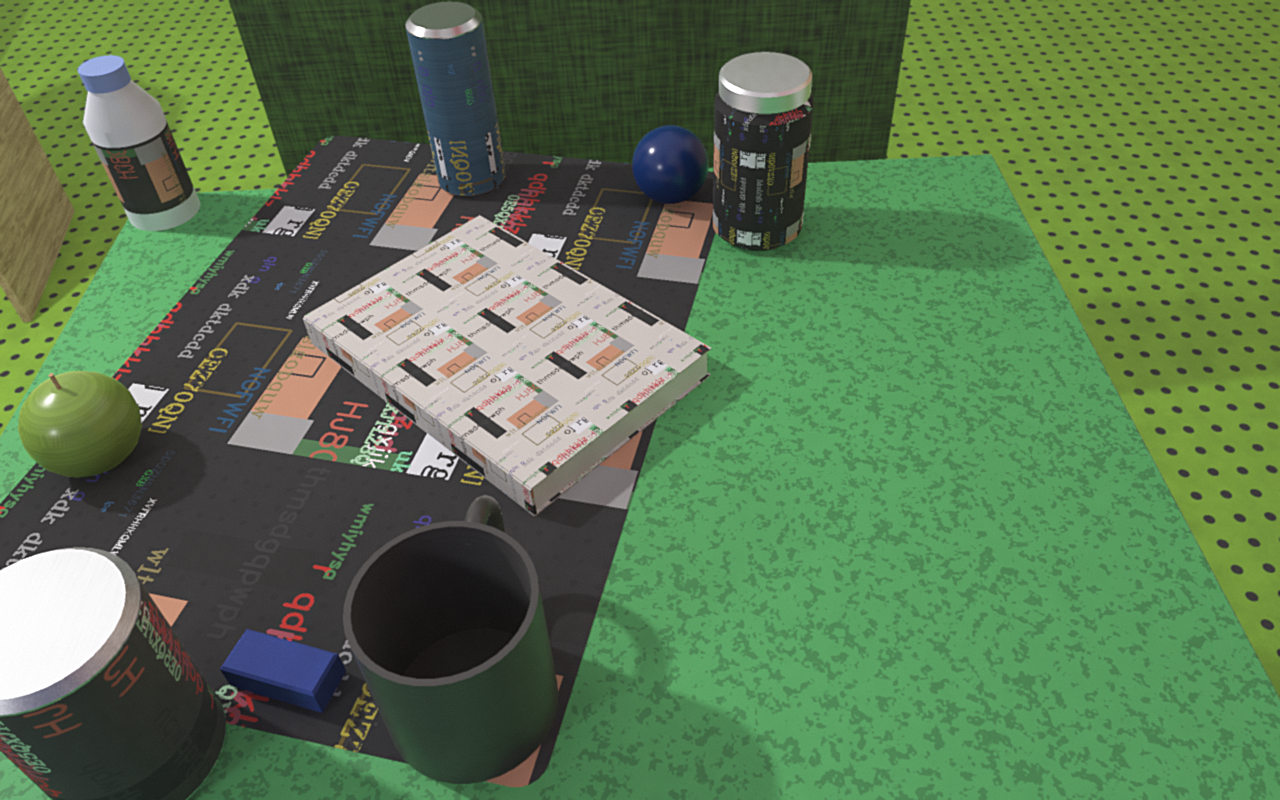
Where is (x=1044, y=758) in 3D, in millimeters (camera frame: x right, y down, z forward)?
(178, 158, 438)

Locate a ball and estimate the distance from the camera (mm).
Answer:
(670, 164), 712 mm

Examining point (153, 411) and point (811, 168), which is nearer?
point (153, 411)

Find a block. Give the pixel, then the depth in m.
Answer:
(284,670), 0.462 m

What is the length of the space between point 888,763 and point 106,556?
340 millimetres

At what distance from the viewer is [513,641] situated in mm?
391

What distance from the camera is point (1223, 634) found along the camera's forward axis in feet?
1.568

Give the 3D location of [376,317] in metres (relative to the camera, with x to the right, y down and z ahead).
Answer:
(-0.168, -0.053, 0.635)

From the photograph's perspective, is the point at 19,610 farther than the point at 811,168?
No

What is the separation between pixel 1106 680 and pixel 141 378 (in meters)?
0.582

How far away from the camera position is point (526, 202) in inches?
30.04

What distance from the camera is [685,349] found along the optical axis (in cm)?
60.2

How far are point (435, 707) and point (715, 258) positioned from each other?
0.406 metres

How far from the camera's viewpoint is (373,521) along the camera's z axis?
0.546 metres

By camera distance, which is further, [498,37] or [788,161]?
[498,37]

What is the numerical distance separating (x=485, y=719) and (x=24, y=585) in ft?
0.616

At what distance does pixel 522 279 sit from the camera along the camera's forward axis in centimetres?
65.7

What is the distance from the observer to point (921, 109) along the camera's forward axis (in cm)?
215.2

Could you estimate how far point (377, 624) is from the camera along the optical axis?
0.438 metres
